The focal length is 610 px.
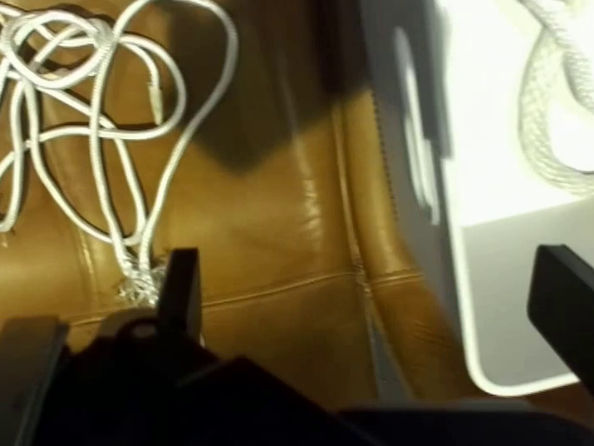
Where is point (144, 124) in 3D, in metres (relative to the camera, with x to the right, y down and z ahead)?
(-0.108, -0.070, 0.425)

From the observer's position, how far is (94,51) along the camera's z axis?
0.398 m

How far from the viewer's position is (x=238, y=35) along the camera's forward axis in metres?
0.403

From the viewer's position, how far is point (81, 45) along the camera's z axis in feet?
1.300

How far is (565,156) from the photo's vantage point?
45.1cm

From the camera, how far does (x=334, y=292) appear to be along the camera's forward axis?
44.4 centimetres

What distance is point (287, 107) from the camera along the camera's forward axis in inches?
16.82

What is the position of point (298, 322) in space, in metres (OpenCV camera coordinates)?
(0.001, 0.070, 0.431)

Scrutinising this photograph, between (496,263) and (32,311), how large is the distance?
341 millimetres

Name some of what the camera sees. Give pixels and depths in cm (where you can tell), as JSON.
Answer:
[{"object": "white rope", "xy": [103, 47]}, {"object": "tan leather chair", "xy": [261, 223], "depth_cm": 45.5}]

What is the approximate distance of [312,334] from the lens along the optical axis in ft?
1.383

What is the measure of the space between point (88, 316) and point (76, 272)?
3.5 cm

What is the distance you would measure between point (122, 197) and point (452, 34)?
0.845 ft

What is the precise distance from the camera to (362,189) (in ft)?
1.489

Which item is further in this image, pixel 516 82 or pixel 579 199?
pixel 579 199

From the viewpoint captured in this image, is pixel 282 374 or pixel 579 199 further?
pixel 579 199

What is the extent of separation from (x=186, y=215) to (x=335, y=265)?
117 mm
